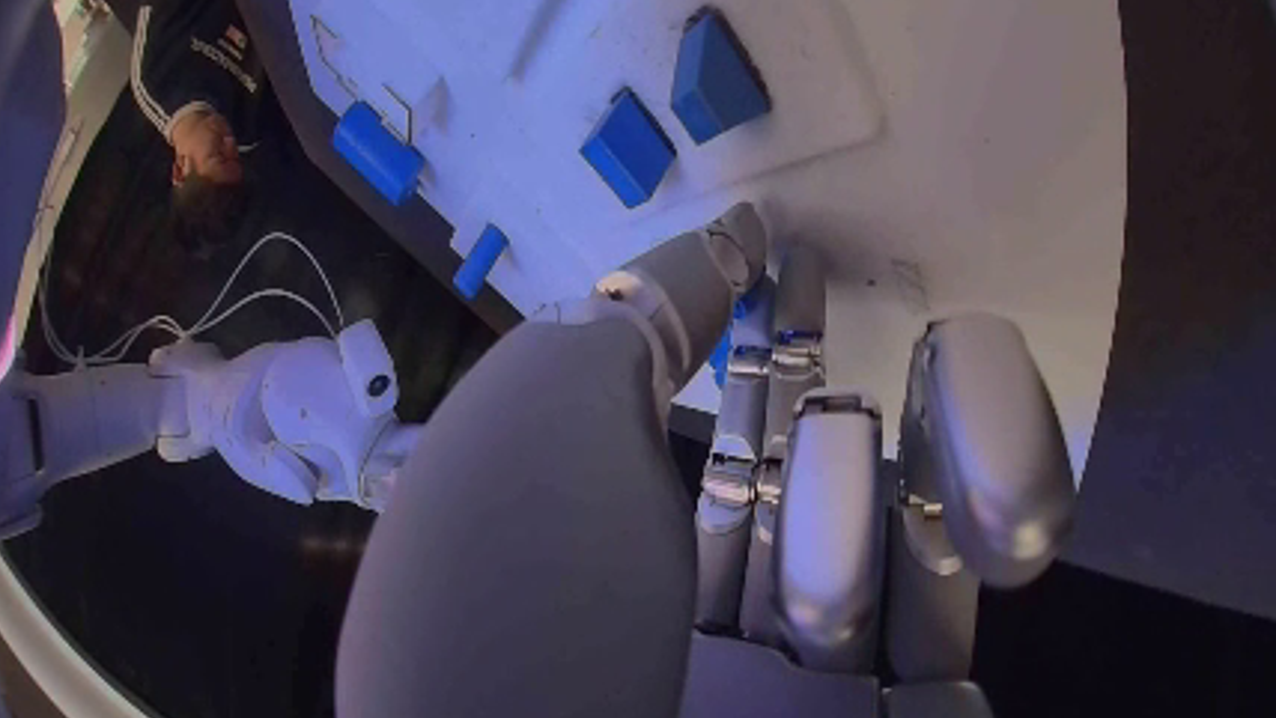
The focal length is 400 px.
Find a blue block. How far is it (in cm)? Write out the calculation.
Pixel: (627, 144)
Endpoints: (602, 118), (658, 184)
Size in pixels = sqrt((658 - 602)^2 + (184 - 118)^2) = 87 px
Physical size ≈ 2.1 cm
Depth = focal length * physical size / size in pixels = 400 * 2.1 / 87 = 9.7 cm
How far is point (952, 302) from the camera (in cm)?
10.2
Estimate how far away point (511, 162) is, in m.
0.177
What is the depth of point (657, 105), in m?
0.099
